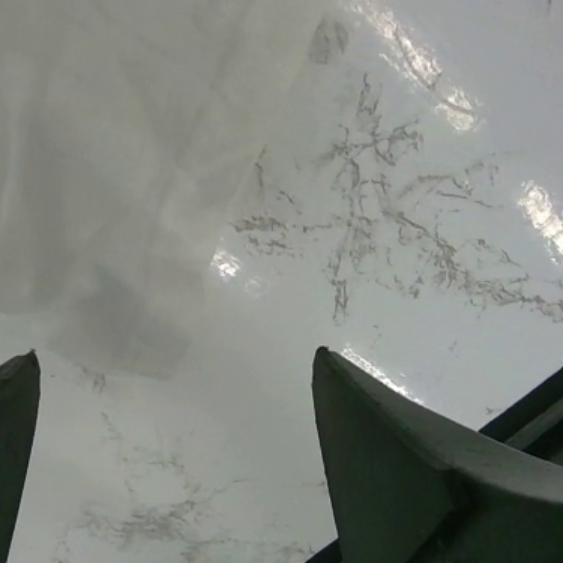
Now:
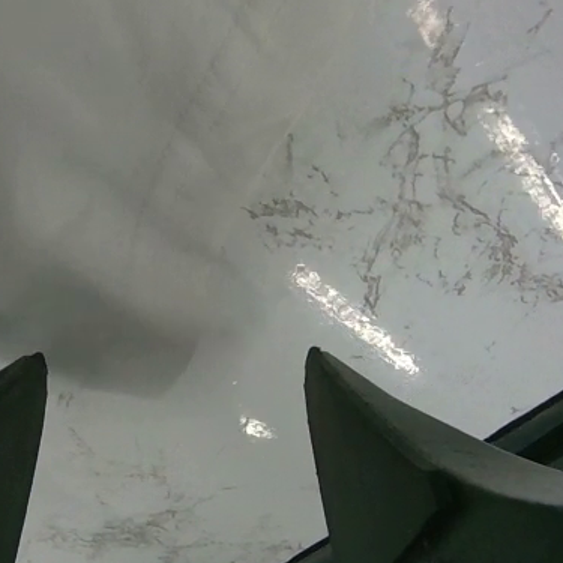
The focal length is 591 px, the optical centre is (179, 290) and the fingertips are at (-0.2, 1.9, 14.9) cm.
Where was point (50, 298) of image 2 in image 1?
[86, 293]
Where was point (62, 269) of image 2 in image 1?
[95, 269]
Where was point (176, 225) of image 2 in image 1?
[179, 236]
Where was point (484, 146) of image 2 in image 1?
[411, 173]
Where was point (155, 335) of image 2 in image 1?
[165, 327]
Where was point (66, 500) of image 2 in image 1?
[100, 486]
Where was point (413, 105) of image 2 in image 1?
[350, 143]
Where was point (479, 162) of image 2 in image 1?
[410, 186]
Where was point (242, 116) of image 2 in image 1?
[220, 152]
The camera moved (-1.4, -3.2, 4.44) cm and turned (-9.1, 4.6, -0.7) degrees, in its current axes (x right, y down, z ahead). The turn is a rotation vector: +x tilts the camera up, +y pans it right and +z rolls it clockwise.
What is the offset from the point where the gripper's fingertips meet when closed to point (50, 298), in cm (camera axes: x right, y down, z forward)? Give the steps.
In image 1: (86, 293)
Lens distortion: small
Without the rotation = (86, 293) rotated by (9.1, -4.6, 0.7) degrees = (36, 196)
Parallax in y = 196 - 298 = -102 px
Pixels from centre = 196 - 290 = -94 px
Depth = (focal length * move down - pixels from centre * move ahead) / parallax = (591 * (-3.2) - (-94) * 4.44) / (-102) = (-1891.2 - (-417.36)) / (-102) = -1473.84 / (-102) = 14.4 cm
Right of the camera = (x - centre x) * depth / focal length = (50 - 179) * 14.4 / 591 = -3.1 cm
Down from the camera = (y - centre y) * depth / focal length = (298 - 290) * 14.4 / 591 = 0.2 cm
Offset = (right, down, depth) - fingertips = (-3.1, 0.2, 14.4) - (-0.2, 1.9, 14.9) = (-2.9, -1.7, -0.5) cm
Would closing now pinch that exact spot? maybe
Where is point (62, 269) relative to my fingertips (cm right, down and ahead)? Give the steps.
In image 1: (95, 269)
Lens distortion: small
Without the rotation = (95, 269) rotated by (9.1, -4.6, 0.7) degrees = (45, 171)
Parallax in y = 171 - 269 = -98 px
Pixels from centre = 171 - 290 = -119 px
Depth = (focal length * move down - pixels from centre * move ahead) / parallax = (591 * (-3.2) - (-119) * 4.44) / (-98) = (-1891.2 - (-528.36)) / (-98) = -1362.84 / (-98) = 13.9 cm
Right of the camera = (x - centre x) * depth / focal length = (62 - 179) * 13.9 / 591 = -2.8 cm
Down from the camera = (y - centre y) * depth / focal length = (269 - 290) * 13.9 / 591 = -0.5 cm
Offset = (right, down, depth) - fingertips = (-2.8, -0.5, 13.9) - (-0.2, 1.9, 14.9) = (-2.6, -2.4, -1.0) cm
Would closing now pinch that exact spot? no
